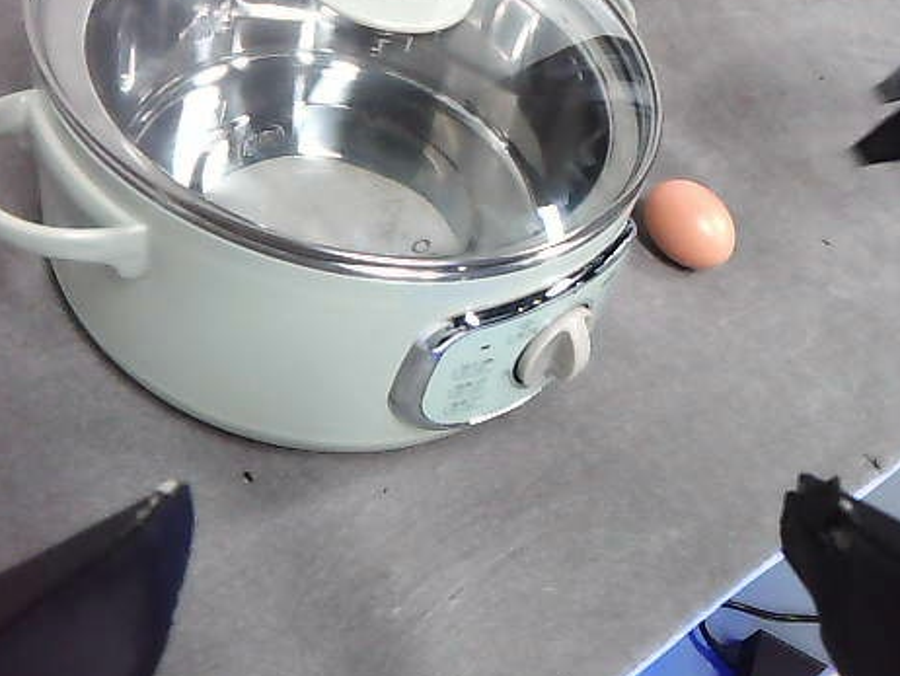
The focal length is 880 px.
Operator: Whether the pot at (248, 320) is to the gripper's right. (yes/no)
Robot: no
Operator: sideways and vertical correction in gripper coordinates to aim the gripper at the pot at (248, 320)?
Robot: 0.082 meters left, then 0.029 meters down
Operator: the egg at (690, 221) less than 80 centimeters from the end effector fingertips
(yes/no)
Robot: yes
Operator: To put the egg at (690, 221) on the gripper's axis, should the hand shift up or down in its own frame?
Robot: down
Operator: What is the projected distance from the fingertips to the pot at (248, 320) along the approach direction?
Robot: 0.164 meters
